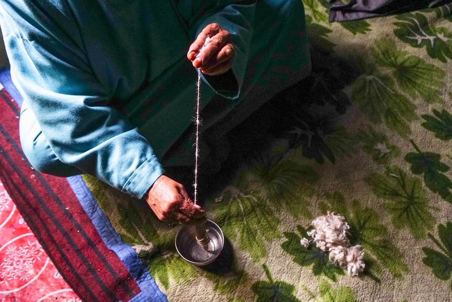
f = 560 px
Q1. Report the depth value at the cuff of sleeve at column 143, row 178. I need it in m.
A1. 1.4

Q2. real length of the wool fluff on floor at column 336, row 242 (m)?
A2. 0.2

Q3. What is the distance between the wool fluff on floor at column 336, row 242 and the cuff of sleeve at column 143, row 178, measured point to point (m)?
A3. 0.7

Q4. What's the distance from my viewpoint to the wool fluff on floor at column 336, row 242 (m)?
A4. 1.7

